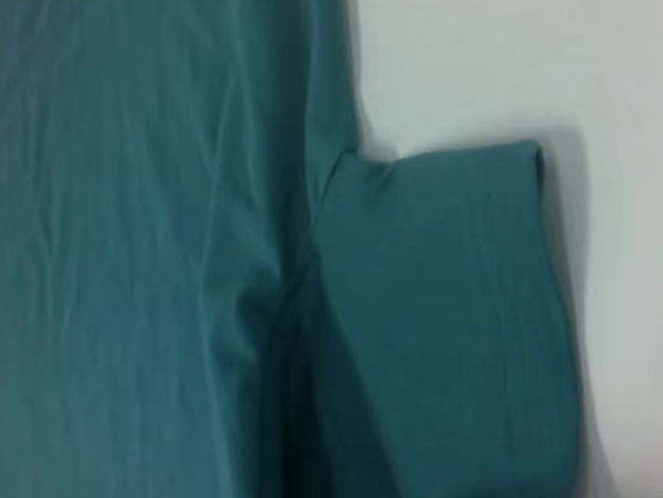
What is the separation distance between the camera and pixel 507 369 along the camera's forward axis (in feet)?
0.70

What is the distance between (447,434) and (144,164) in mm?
212

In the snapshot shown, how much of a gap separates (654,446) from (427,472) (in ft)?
0.23

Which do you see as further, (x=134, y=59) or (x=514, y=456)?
(x=134, y=59)

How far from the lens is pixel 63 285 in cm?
40.9

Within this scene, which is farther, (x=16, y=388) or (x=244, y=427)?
(x=16, y=388)

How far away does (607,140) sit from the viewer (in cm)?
20.4

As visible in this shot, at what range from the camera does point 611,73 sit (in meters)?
0.21

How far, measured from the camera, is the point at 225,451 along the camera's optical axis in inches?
10.07

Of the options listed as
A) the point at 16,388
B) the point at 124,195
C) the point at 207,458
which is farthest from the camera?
the point at 16,388

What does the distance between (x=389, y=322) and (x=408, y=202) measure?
40mm

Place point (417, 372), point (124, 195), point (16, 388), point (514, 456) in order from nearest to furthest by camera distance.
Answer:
point (514, 456), point (417, 372), point (124, 195), point (16, 388)

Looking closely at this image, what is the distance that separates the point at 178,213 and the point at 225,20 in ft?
0.29

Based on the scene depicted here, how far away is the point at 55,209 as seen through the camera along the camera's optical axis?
0.43 meters

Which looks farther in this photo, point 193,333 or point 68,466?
point 68,466

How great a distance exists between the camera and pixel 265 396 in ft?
0.86

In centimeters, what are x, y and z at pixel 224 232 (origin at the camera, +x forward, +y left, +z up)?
(30.0, 4.2, 0.7)

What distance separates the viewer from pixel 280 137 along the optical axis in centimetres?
29.1

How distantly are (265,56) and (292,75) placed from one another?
20 mm

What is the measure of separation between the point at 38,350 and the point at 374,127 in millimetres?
252

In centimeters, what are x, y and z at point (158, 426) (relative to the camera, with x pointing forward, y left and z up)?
(33.0, 7.4, -7.6)

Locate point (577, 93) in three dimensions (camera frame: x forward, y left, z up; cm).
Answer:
(21.2, -6.9, 4.4)

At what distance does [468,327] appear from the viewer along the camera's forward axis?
8.87 inches
